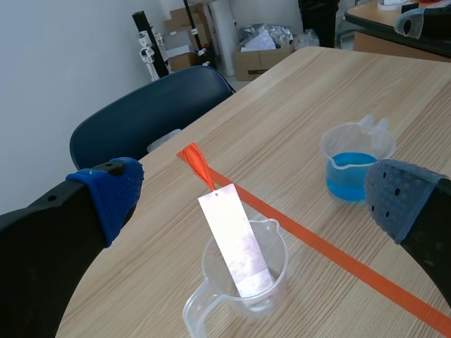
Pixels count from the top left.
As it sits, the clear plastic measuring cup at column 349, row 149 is 8.9 cm tall.
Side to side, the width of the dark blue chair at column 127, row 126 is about 13.4 cm.
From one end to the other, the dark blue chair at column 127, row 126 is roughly 43.1 cm.
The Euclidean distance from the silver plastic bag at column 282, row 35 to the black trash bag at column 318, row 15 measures 34.4 cm.
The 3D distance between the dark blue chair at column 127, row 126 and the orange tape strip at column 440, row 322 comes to 69.3 cm.
